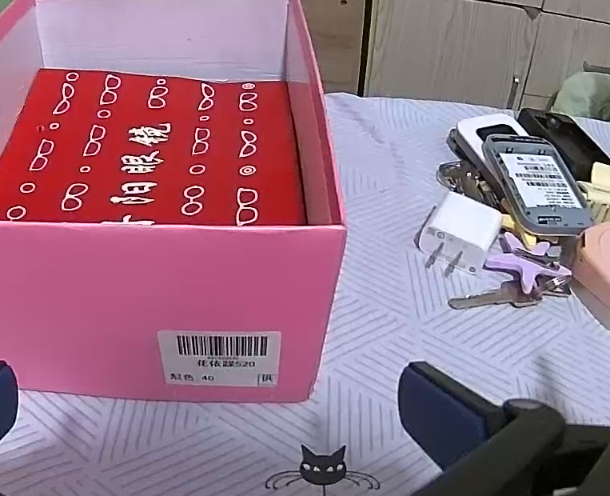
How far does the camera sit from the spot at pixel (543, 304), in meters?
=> 0.343 m
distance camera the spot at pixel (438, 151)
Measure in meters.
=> 0.454 m
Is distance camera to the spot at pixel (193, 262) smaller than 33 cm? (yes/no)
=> Yes
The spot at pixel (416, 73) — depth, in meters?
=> 1.348 m
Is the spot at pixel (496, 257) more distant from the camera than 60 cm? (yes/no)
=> No
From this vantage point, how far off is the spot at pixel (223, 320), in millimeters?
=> 225 mm
